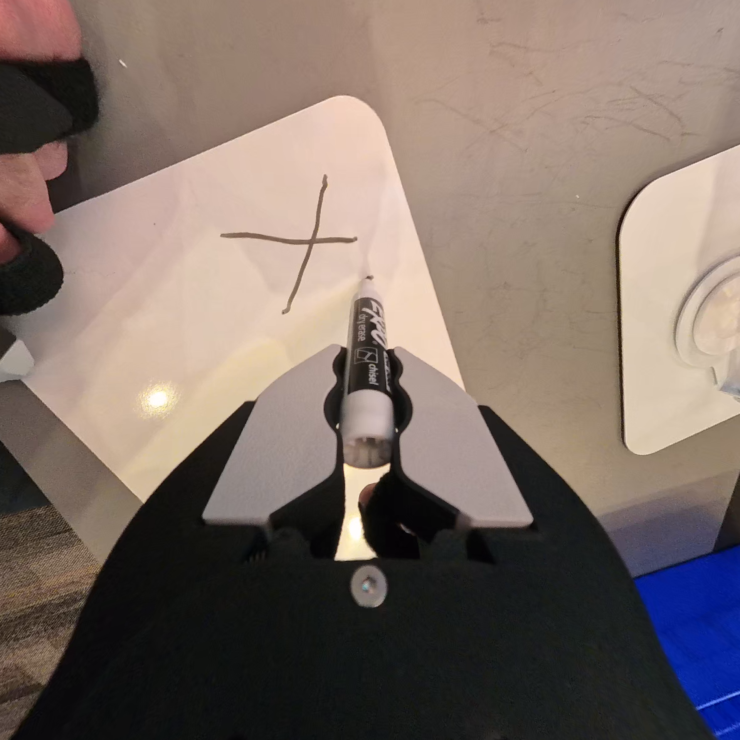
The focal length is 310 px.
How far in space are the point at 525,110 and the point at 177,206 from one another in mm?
190

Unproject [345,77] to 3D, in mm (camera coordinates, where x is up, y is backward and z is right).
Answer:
(141, -149, -12)

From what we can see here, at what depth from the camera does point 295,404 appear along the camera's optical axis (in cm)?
9.4

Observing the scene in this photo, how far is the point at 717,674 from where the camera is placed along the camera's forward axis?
26.7cm

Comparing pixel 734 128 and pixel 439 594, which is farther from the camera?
pixel 734 128

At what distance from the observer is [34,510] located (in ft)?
3.211

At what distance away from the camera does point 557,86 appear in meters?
0.168

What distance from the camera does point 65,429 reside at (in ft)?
0.591

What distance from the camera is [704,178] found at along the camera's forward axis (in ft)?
0.653

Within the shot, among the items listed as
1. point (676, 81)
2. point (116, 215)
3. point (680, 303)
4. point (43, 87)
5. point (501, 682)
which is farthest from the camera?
point (680, 303)

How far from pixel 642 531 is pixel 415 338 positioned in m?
0.346

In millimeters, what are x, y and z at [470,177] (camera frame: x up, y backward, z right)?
(109, -175, 57)

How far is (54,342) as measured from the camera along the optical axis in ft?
0.535

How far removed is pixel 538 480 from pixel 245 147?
7.24 inches

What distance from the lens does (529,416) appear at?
244mm

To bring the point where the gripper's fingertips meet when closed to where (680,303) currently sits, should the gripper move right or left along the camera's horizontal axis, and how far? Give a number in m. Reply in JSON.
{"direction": "right", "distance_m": 0.231}

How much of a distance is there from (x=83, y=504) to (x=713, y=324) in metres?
0.458

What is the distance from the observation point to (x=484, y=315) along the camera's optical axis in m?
0.207

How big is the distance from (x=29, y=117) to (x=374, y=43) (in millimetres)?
141

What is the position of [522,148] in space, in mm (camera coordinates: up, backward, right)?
(125, -175, 86)

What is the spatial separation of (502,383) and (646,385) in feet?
0.427

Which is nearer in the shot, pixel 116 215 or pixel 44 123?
pixel 44 123

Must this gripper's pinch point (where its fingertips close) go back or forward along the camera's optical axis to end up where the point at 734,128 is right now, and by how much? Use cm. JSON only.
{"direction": "forward", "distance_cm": 5.0}

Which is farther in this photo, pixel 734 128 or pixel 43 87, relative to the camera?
pixel 734 128

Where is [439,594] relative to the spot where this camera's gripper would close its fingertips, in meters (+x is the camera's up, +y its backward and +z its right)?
(-0.044, 0.095, 0.012)

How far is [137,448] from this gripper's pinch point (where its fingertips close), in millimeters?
161

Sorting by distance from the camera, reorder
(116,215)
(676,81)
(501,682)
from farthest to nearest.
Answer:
(676,81) > (116,215) > (501,682)
